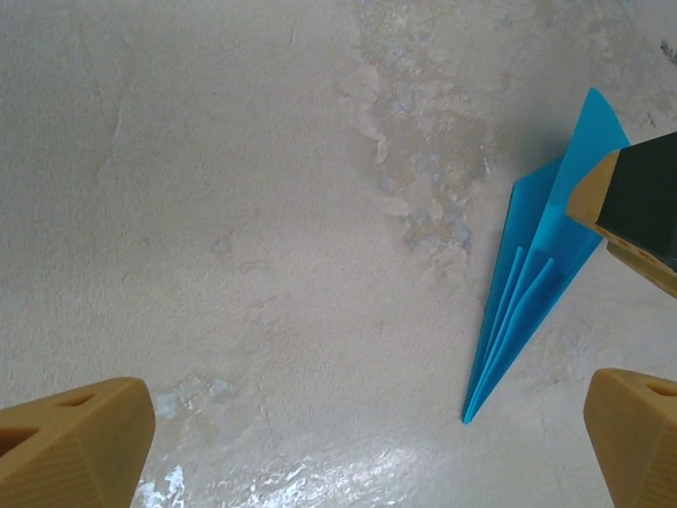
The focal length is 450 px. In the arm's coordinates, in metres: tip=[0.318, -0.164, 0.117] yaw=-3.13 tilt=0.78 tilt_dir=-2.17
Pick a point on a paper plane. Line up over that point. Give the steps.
Paper plane: at (533, 292)
Where the gripper would land: (240, 348)
Error right in the picture ≈ 0.162 m
Error up in the picture ≈ 0.025 m
Picture right, in the arm's axes = (cos(yaw), sin(yaw)) = (cos(-3.13), sin(-3.13)) = (-1.000, -0.012)
Picture up, in the arm's axes = (-sin(yaw), cos(yaw)) = (0.012, -1.000)
Move = error right × picture right + error up × picture up = 0.162 × (-1.000, -0.012) + 0.025 × (0.012, -1.000) = (-0.162, -0.027) m
Target = tip + move = (0.318, -0.164) + (-0.162, -0.027) = (0.156, -0.191) m
Length of the move = √((-0.162)² + (-0.027)²) = 0.164 m
Already lined up (within 0.02 m)? 0.164 ≥ 0.02, so no
